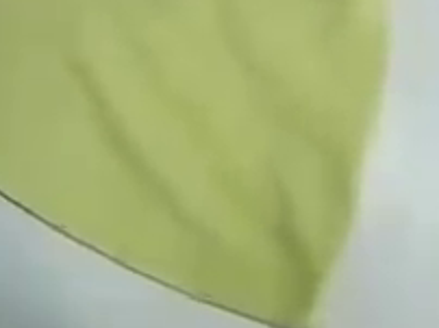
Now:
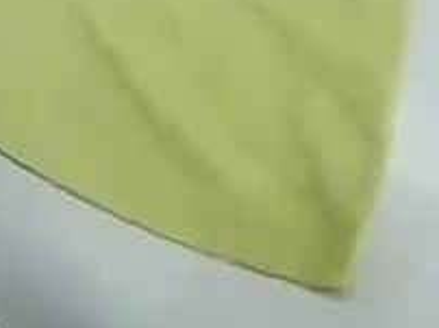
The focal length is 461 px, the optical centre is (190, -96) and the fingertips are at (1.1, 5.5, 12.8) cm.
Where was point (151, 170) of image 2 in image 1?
[134, 211]
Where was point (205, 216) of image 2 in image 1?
[184, 256]
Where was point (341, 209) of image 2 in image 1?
[310, 254]
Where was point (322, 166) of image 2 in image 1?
[295, 212]
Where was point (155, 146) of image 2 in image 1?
[138, 188]
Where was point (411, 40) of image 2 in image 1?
[388, 94]
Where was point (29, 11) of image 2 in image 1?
[21, 50]
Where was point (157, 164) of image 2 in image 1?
[140, 205]
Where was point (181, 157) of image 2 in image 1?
[162, 200]
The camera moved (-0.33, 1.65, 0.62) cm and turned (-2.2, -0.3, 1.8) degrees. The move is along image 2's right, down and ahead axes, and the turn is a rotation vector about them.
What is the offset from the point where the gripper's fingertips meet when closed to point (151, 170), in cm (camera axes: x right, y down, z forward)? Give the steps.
Same point in image 1: (134, 211)
Lens distortion: too large to triangulate
Depth ~ 14.9 cm
Right of the camera ~ -1.5 cm
Down from the camera ~ 9.8 cm
From the fingertips = (right, down, depth) - fingertips = (-1.5, 9.8, 14.9) - (1.1, 5.5, 12.8) = (-2.6, 4.3, 2.1) cm
Between the fingers? no
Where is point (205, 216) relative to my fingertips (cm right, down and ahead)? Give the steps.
Same point in image 1: (184, 256)
Lens distortion: too large to triangulate
Depth ~ 13.3 cm
Right of the camera ~ 0.5 cm
Down from the camera ~ 10.8 cm
From the fingertips = (right, down, depth) - fingertips = (0.5, 10.8, 13.3) - (1.1, 5.5, 12.8) = (-0.6, 5.3, 0.5) cm
Between the fingers? no
